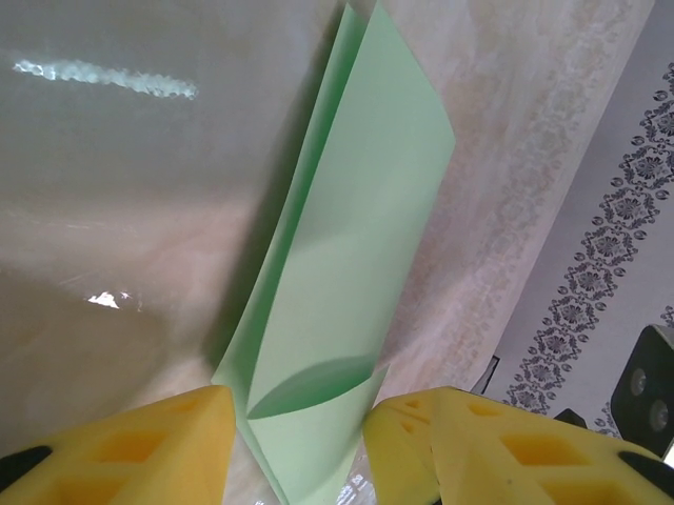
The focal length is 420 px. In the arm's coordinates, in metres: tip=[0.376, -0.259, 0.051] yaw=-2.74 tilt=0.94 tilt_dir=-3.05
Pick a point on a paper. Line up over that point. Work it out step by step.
Paper: pixel (296, 367)
Going straight down, the gripper lands at: (243, 343)
Error right in the image ≈ 0.011 m
Error up in the image ≈ -0.015 m
Image right, in the arm's axes = (cos(yaw), sin(yaw)) = (cos(-2.74), sin(-2.74)) = (-0.920, -0.391)
Image up, in the arm's axes = (-sin(yaw), cos(yaw)) = (0.391, -0.920)
Move = error right * image right + error up * image up = 0.011 * (-0.920, -0.391) + (-0.015) * (0.391, -0.920) = (-0.016, 0.009) m
New position = tip + move = (0.376, -0.259) + (-0.016, 0.009) = (0.360, -0.250) m
Length of the move = sqrt((-0.016)^2 + 0.009^2) = 0.018 m
Lined up already (within 0.02 m)? 0.018 < 0.02, so yes
